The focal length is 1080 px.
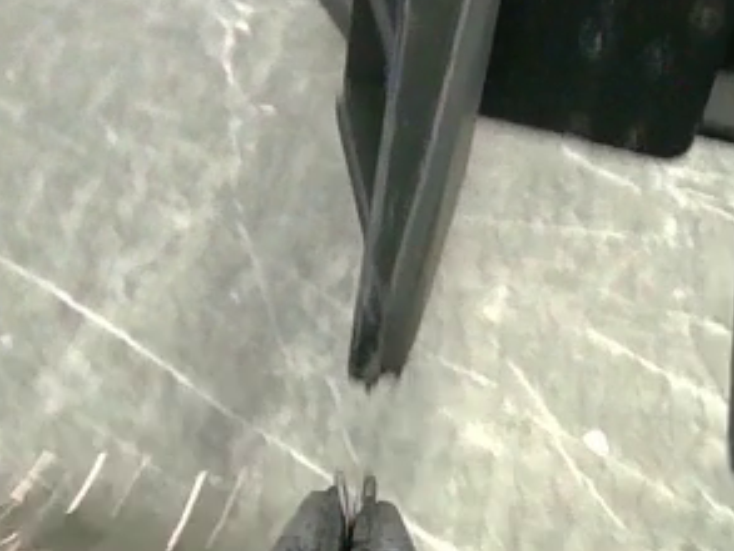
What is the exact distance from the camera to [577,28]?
0.596 ft

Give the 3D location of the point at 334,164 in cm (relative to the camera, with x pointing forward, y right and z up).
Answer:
(56.9, -1.6, 5.6)

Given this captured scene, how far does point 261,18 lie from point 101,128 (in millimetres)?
120

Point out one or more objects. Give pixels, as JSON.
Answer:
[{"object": "keyring", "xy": [73, 522]}]

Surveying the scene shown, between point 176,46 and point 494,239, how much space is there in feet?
0.765

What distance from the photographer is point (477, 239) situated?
528mm

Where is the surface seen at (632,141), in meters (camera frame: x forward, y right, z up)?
(0.189, 0.046, 0.023)

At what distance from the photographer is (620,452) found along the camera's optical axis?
0.446 m

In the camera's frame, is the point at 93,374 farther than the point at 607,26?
Yes

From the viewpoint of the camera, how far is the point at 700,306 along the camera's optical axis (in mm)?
493

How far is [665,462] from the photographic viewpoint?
1.448 feet

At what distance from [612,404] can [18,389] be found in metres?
0.264

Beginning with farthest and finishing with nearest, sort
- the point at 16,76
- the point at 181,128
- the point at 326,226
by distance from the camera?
the point at 16,76
the point at 181,128
the point at 326,226

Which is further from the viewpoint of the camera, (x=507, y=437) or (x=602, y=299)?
(x=602, y=299)

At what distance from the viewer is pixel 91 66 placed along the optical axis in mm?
634

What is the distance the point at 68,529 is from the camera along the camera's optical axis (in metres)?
0.441

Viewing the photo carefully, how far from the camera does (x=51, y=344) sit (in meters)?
0.505

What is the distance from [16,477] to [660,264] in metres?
0.306
